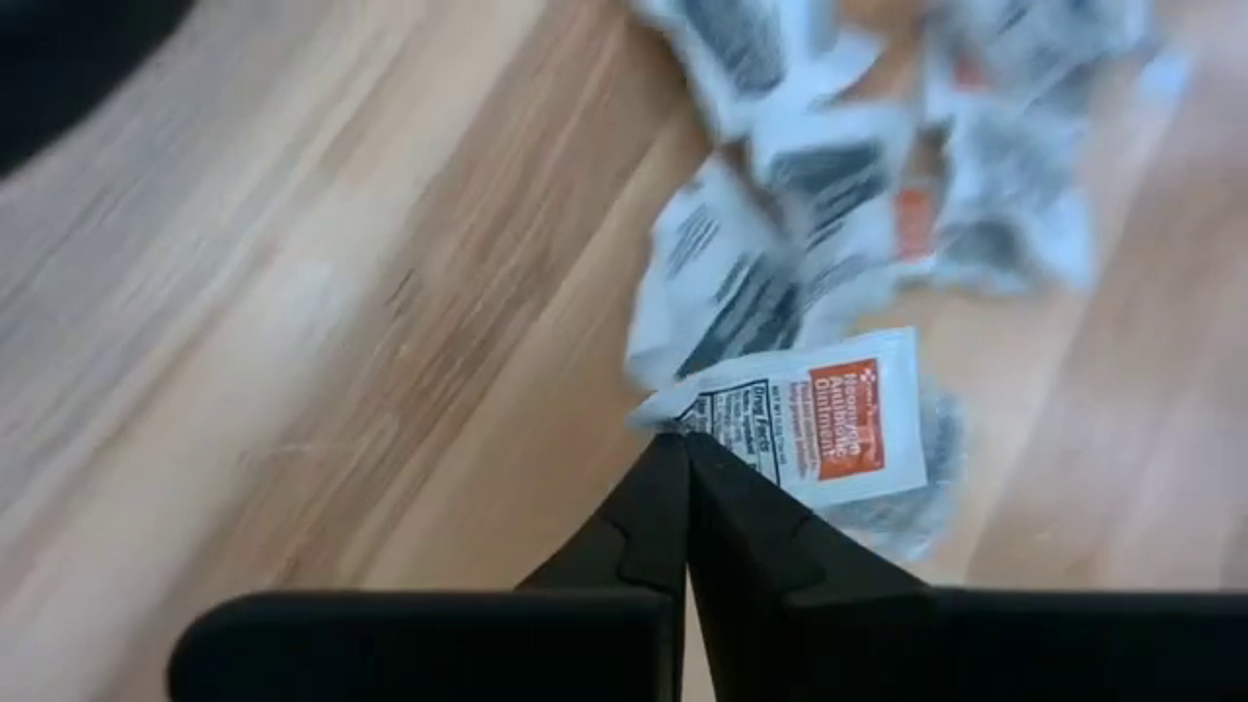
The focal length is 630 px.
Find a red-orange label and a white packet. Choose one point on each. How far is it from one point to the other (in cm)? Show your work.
Red-orange label: at (917, 211), depth ≈ 15.3 cm
White packet: at (716, 295), depth ≈ 13.4 cm
Gap in the image plane ≈ 5.6 cm
Depth gap = 15.3 − 13.4 = 1.9 cm
Total distance = √(gap in the image plane² + depth gap²) = √(5.6² + 1.9²) = 5.9 cm
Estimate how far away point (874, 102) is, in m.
0.149
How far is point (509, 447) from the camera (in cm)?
12.4
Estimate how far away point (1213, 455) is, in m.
0.187
